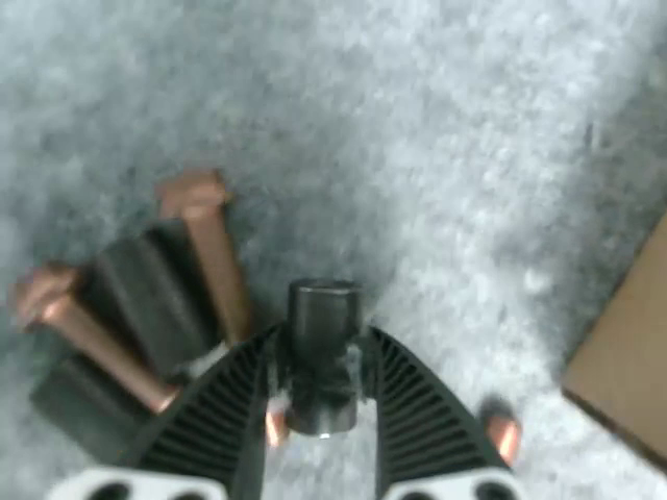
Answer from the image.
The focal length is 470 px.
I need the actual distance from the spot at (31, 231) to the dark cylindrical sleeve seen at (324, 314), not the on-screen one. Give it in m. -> ~0.079 metres
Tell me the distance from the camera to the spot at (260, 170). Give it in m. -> ~0.120 metres
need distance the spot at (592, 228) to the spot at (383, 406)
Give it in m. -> ~0.074 metres
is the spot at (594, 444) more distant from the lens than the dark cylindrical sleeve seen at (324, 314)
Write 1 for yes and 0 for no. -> 1
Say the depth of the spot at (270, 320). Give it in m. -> ~0.124 metres
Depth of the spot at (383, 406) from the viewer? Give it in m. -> ~0.095 metres
